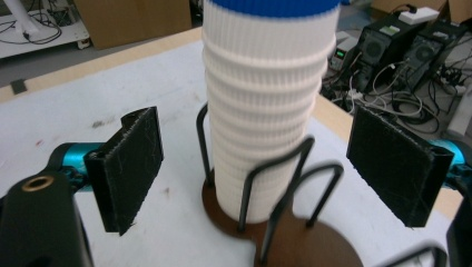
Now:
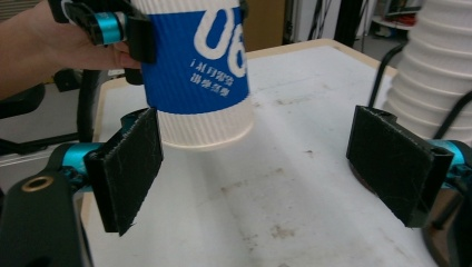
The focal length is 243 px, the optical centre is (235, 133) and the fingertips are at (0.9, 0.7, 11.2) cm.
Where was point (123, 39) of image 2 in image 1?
out of view
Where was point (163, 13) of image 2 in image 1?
out of view
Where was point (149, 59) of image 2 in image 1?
out of view
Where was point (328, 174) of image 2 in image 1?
[182, 216]
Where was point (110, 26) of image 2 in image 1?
out of view
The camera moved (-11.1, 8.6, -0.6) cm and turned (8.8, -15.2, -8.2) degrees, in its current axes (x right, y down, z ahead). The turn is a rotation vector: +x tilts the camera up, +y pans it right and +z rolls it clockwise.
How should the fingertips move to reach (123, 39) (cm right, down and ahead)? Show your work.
Same point in image 1: out of view, so can't triangulate
Depth ≈ 13.2 cm
Right of the camera = (x - centre x) * depth / focal length = (123 - 235) * 13.2 / 243 = -6.1 cm
Down from the camera = (y - centre y) * depth / focal length = (39 - 133) * 13.2 / 243 = -5.1 cm
Offset = (right, down, depth) - fingertips = (-6.1, -5.1, 13.2) - (0.9, 0.7, 11.2) = (-7.0, -5.8, 2.0) cm
Would the fingertips close on that exact spot? no
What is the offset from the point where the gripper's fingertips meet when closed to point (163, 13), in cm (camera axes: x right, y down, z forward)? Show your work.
Same point in image 1: out of view, so can't triangulate
Depth ≈ 12.2 cm
Right of the camera = (x - centre x) * depth / focal length = (163 - 235) * 12.2 / 243 = -3.6 cm
Down from the camera = (y - centre y) * depth / focal length = (13 - 133) * 12.2 / 243 = -6.0 cm
Offset = (right, down, depth) - fingertips = (-3.6, -6.0, 12.2) - (0.9, 0.7, 11.2) = (-4.5, -6.7, 1.0) cm
Would the fingertips close on that exact spot? no
